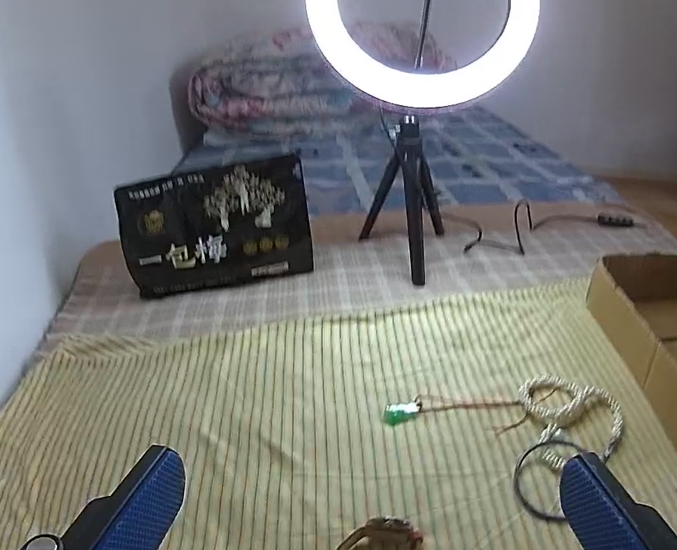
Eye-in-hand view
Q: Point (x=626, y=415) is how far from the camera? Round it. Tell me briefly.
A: Roughly 34 cm from the viewpoint.
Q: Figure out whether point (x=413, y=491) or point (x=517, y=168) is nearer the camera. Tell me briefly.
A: Going with point (x=413, y=491).
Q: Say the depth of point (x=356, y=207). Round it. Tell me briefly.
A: 78 cm.
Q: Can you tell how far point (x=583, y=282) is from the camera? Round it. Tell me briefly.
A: 52 cm.
